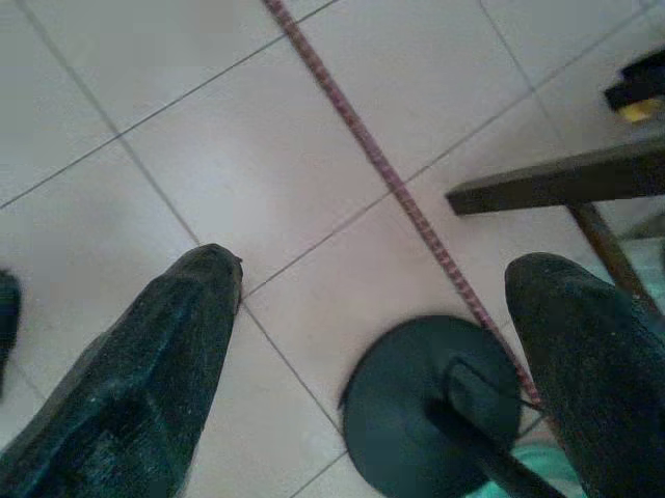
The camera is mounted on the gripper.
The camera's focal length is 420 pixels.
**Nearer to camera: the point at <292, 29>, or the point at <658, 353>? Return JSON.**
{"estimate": "point at <658, 353>"}

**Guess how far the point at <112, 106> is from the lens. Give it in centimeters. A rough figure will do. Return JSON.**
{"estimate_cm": 64}

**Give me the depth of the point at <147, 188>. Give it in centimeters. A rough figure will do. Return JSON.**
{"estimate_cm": 65}

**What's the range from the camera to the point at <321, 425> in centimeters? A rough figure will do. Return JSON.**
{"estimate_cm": 71}

